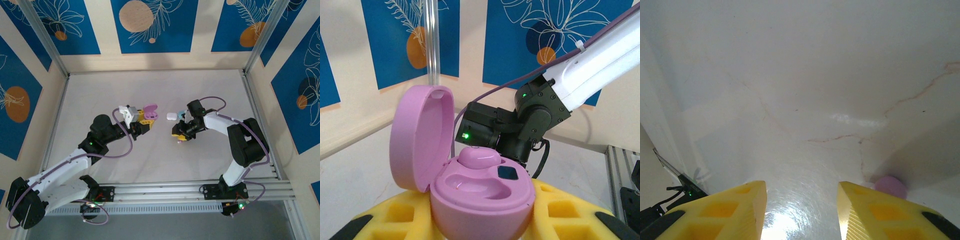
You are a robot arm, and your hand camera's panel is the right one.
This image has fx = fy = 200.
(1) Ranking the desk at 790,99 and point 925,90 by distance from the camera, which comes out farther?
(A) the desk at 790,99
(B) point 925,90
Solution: A
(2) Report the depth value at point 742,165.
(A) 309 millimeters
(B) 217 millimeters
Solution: B
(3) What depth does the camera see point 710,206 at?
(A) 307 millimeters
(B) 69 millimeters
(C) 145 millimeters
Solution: B
